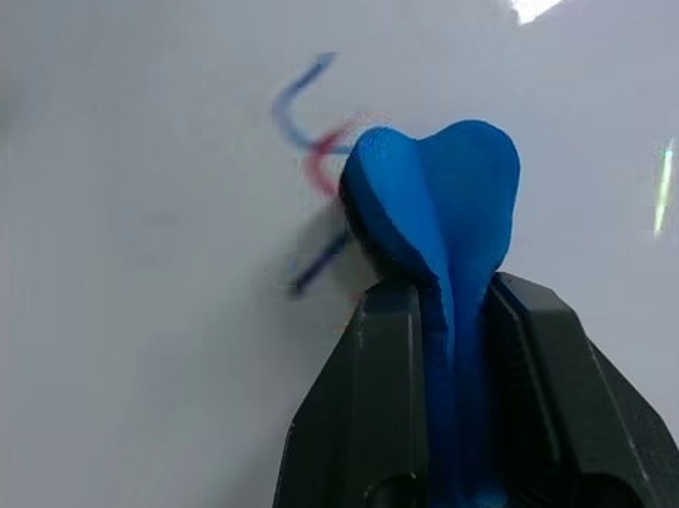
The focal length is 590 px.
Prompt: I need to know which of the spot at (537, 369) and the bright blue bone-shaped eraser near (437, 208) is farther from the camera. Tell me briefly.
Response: Farther: the bright blue bone-shaped eraser near (437, 208)

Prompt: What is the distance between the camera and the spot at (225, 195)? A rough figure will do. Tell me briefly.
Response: Roughly 120 millimeters.

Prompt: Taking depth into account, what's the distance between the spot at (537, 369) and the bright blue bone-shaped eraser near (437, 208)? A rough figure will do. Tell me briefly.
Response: Around 41 millimeters.

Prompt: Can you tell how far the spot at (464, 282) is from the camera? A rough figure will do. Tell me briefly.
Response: Around 91 millimeters.

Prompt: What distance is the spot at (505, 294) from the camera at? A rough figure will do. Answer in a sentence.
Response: The camera is 83 millimeters from the spot at (505, 294).

